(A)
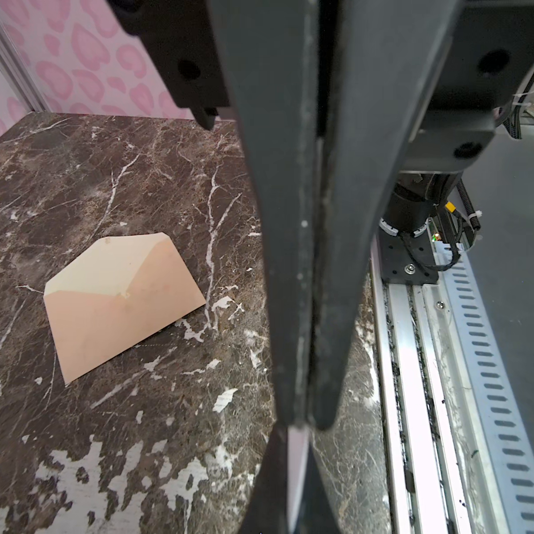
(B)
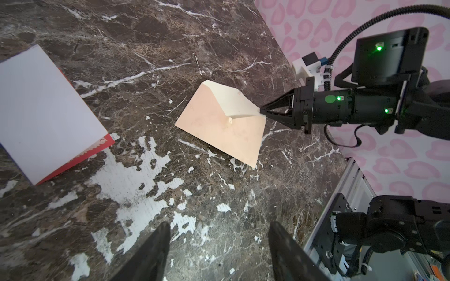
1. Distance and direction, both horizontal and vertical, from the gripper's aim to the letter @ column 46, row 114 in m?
0.194 m left and 0.032 m up.
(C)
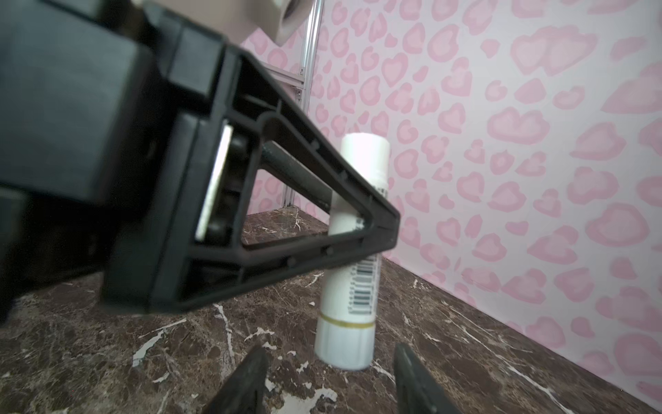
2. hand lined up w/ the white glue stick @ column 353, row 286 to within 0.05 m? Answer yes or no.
Yes.
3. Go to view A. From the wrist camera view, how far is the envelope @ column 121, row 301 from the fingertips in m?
Approx. 0.319 m.
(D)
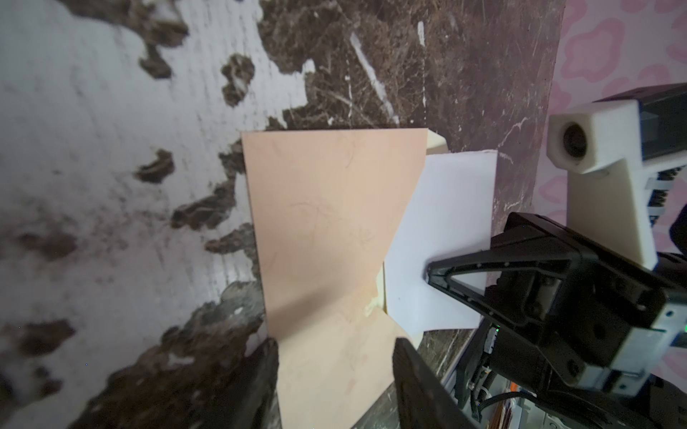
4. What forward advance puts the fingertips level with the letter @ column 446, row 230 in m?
Approx. 0.076 m.
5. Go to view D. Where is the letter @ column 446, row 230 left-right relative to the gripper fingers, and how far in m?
0.076 m right.
